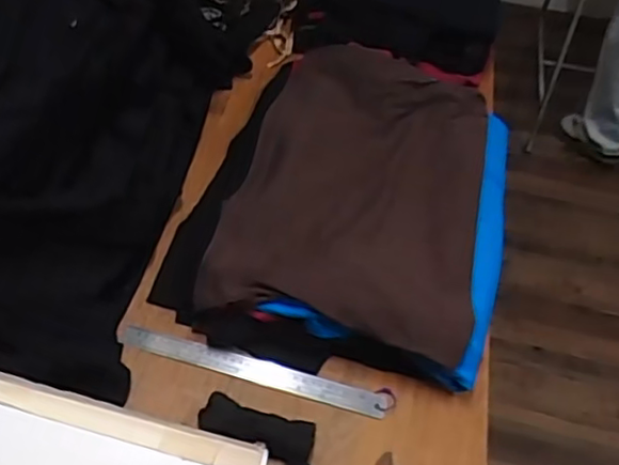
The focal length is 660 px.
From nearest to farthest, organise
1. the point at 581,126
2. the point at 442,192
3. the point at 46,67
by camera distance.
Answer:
the point at 46,67 < the point at 442,192 < the point at 581,126

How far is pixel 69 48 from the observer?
0.778 metres

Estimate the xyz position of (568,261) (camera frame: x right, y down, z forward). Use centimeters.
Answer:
(73.9, 8.2, 196.7)

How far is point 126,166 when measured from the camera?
827mm

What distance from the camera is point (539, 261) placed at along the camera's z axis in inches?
76.29

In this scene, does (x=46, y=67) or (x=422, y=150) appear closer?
(x=46, y=67)

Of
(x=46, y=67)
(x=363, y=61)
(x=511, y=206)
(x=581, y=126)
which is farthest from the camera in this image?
(x=581, y=126)

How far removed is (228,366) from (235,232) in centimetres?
17.1

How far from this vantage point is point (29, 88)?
695 mm

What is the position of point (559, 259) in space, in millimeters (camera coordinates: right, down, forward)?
(715, 76, 1965)

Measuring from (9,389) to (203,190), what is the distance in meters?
0.447

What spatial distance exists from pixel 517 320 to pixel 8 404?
58.33 inches

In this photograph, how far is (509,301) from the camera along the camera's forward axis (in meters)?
1.825

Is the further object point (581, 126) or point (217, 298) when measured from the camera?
point (581, 126)

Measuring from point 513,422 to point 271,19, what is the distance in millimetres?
1096

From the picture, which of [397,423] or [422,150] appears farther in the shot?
[422,150]

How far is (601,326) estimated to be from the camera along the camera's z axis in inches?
73.19

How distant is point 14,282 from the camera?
69.5 centimetres

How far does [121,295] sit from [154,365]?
0.100 meters

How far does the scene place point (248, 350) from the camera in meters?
0.805

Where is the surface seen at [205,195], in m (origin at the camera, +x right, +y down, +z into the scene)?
(-0.151, -0.054, 0.955)

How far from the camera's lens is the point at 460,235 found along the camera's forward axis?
0.888 metres

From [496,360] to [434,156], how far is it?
0.911 metres
